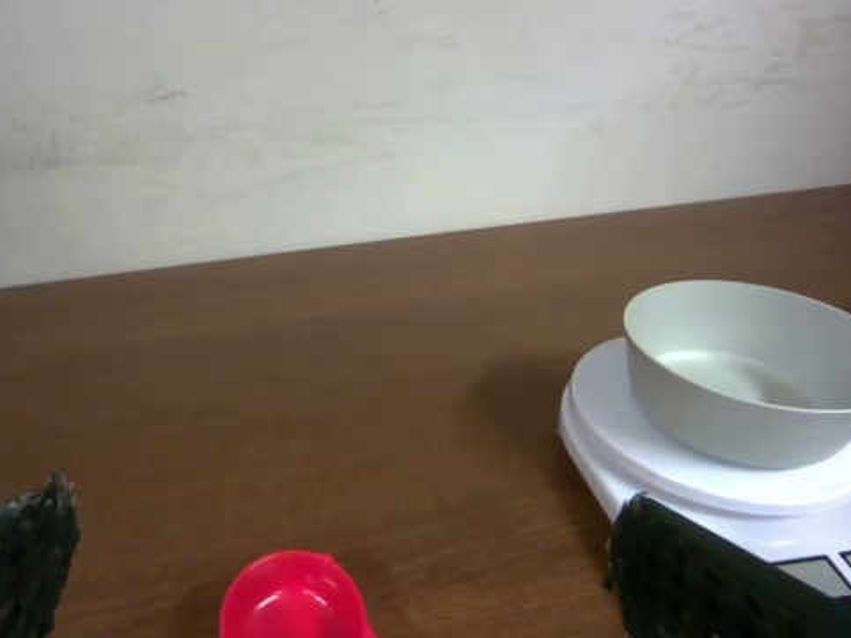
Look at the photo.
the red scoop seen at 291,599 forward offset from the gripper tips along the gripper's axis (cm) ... 10.1
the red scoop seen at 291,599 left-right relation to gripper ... left
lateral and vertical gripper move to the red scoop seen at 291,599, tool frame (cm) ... left 2.7, down 14.9
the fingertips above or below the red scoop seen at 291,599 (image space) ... above
